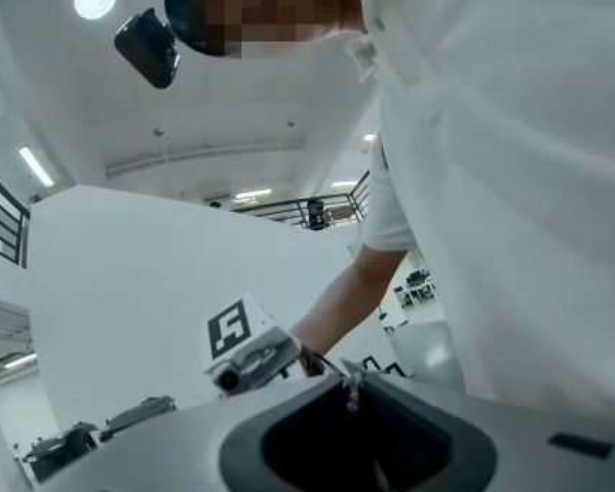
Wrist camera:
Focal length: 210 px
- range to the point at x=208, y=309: 2.1 m
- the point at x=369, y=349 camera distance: 2.2 m
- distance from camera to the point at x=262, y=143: 6.0 m
